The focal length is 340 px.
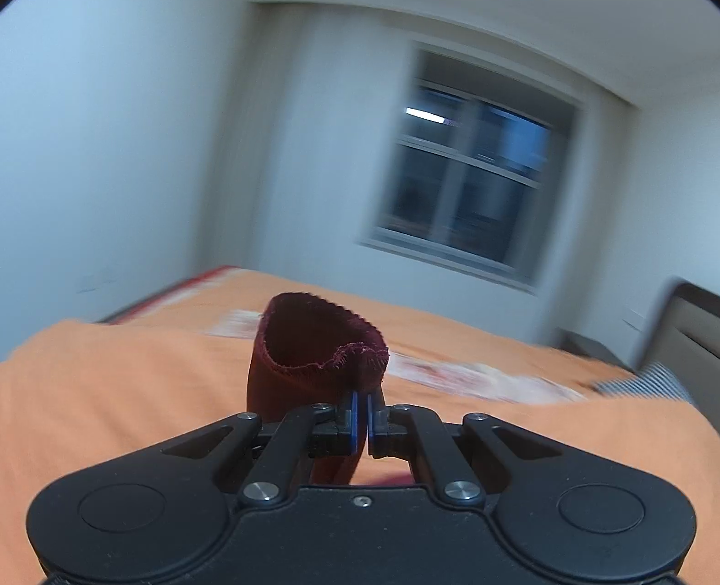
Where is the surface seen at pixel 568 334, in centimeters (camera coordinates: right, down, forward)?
(138.1, 26.3, 197.7)

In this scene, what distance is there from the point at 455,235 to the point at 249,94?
2.18m

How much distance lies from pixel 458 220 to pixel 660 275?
191.1 cm

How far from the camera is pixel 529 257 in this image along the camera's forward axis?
288.6 cm

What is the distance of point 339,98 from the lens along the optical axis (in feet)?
7.40

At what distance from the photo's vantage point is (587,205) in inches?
83.71

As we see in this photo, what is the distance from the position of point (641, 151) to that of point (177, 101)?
10.647ft

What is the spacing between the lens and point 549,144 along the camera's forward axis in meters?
2.73

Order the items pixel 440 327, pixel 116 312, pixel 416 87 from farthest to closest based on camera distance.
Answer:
pixel 416 87 > pixel 116 312 > pixel 440 327

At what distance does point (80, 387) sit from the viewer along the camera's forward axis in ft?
1.21

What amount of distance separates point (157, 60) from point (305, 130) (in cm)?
121.5

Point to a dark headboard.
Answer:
(698,324)

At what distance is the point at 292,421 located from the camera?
94 millimetres

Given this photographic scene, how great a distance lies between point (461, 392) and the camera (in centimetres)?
67.8

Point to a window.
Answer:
(473, 177)

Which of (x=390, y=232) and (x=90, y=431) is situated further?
(x=390, y=232)

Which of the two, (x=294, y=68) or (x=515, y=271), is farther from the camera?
(x=515, y=271)

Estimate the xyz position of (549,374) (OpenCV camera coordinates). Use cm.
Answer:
(70.3, 29.7, 112.1)

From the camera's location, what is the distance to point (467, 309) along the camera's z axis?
2539mm

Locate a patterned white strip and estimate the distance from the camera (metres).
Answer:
[473, 374], 0.783 metres
